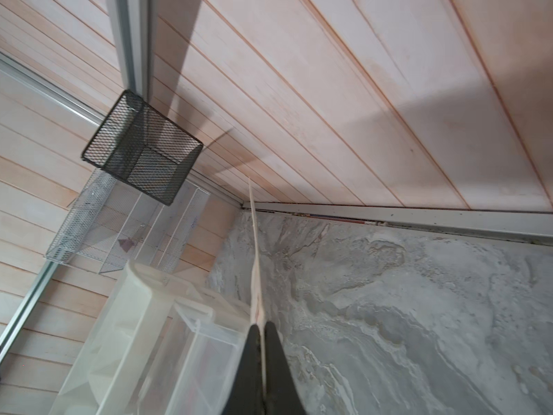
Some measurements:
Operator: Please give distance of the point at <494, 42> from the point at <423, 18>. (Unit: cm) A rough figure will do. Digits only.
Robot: 4
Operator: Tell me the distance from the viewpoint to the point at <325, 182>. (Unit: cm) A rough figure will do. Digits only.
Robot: 42
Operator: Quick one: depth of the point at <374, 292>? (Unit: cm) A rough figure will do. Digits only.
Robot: 31
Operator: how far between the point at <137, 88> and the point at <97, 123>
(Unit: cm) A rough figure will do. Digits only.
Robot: 52
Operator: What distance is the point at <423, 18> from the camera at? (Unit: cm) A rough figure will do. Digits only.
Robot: 15
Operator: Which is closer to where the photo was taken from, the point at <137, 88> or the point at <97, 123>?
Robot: point at <137, 88>
